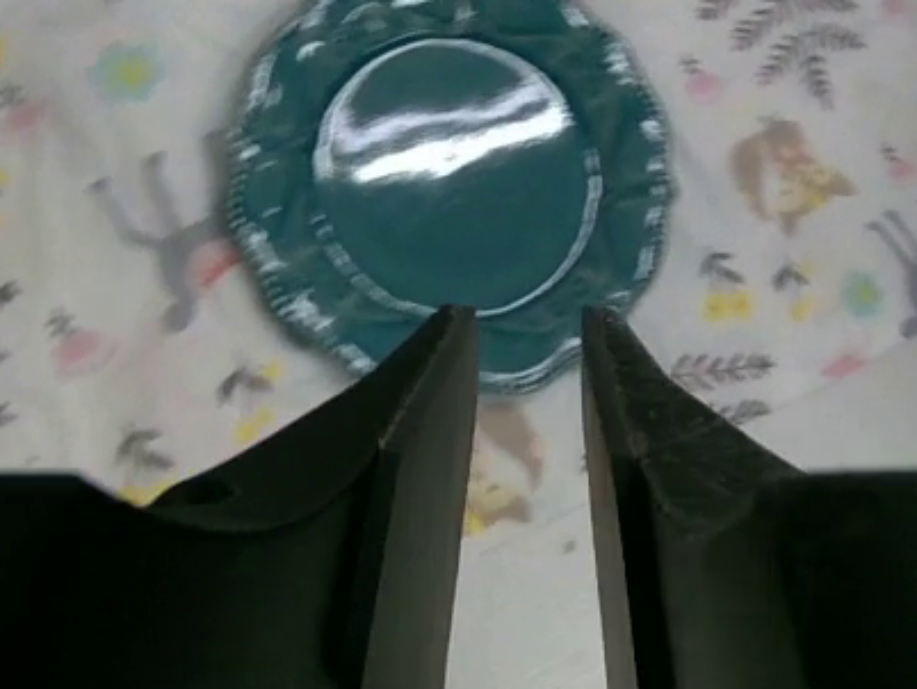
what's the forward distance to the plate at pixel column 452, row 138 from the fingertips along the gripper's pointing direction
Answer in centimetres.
around 21.3 cm

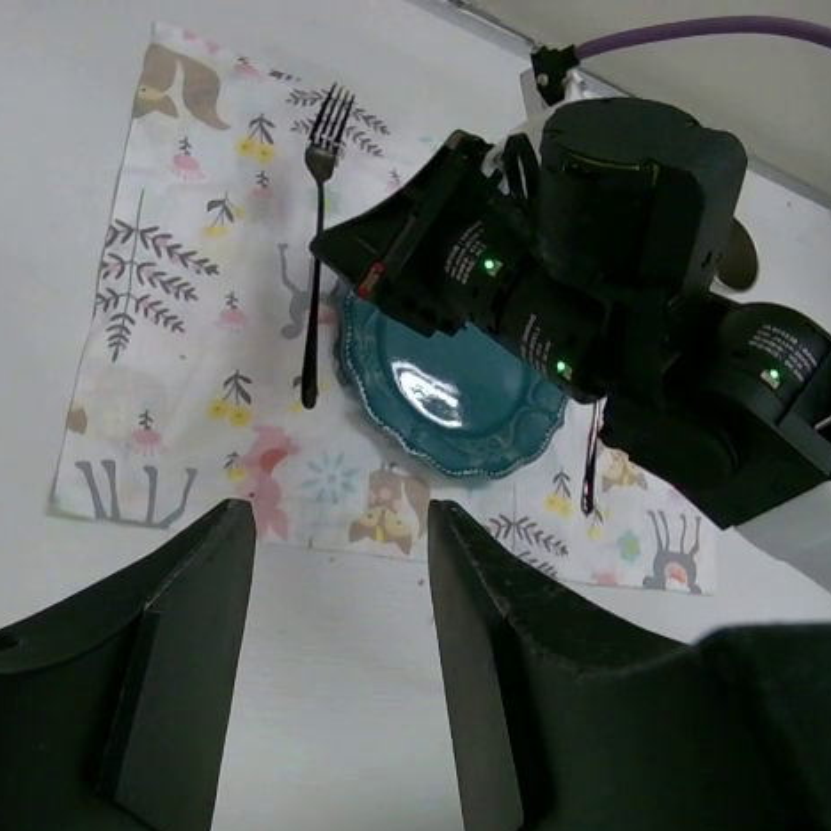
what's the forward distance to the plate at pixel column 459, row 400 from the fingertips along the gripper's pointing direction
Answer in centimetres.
around 27.3 cm

